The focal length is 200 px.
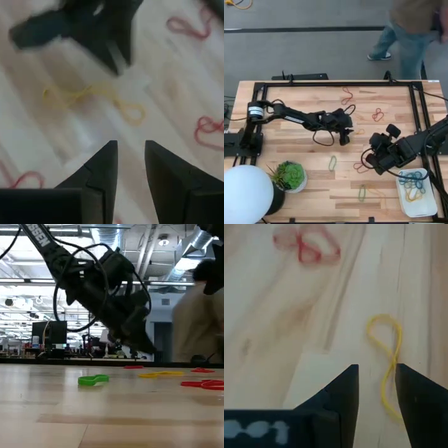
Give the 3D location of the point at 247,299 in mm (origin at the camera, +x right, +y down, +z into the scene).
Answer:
(-80, -33, 197)

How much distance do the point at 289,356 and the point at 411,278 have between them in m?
0.135

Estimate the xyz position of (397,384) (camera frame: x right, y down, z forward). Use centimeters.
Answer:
(3.1, 2.4, 9.6)

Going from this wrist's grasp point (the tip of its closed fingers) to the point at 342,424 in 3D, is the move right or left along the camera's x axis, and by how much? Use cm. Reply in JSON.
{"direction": "left", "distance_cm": 2.2}

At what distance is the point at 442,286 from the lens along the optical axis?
183 millimetres

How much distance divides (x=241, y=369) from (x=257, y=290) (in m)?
0.079

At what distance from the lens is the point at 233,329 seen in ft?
0.594

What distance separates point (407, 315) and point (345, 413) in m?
0.132

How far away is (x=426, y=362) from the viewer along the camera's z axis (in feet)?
0.485

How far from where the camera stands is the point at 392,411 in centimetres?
13.3

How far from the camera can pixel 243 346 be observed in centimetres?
17.1

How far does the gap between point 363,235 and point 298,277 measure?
9.4cm

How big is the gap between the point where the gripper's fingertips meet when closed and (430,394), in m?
0.041

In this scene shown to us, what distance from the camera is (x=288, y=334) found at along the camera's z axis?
173 mm

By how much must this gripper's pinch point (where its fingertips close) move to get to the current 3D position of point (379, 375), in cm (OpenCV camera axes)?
(0.9, 0.9, 4.0)

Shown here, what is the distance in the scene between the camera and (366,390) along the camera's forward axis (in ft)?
0.468

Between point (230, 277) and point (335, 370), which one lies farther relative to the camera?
point (230, 277)

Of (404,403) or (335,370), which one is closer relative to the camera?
(404,403)

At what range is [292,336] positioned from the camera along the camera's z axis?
0.172 metres

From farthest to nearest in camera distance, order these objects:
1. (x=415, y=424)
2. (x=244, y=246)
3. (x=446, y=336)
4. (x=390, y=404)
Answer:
(x=244, y=246)
(x=446, y=336)
(x=390, y=404)
(x=415, y=424)

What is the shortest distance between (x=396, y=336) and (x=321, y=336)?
6.2 cm

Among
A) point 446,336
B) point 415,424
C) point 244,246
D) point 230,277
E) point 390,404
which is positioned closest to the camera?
point 415,424

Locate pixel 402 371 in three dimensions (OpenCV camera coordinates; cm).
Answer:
(3.2, 1.7, 9.2)

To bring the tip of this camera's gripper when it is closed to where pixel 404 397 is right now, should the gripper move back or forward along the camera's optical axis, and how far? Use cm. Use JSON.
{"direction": "back", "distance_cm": 2.0}

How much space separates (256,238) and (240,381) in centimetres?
17.1

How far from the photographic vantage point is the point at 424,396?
0.220 ft

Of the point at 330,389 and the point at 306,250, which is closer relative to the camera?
the point at 330,389
